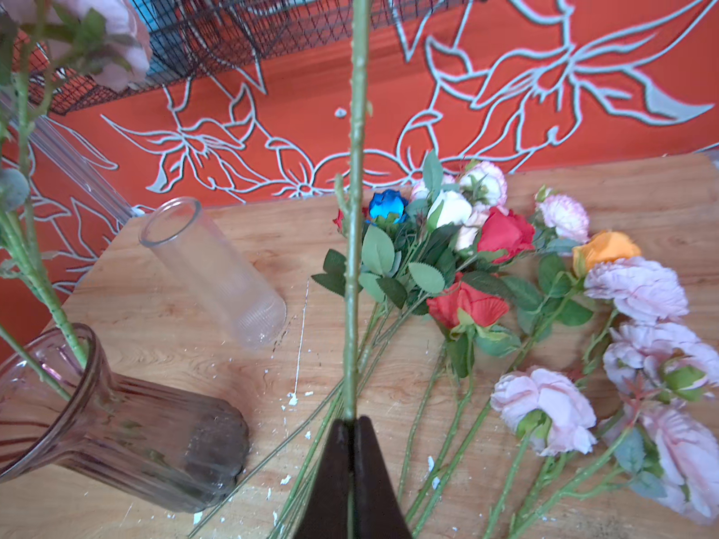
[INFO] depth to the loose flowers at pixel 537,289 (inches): 14
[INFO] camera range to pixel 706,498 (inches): 9
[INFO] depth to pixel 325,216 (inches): 22
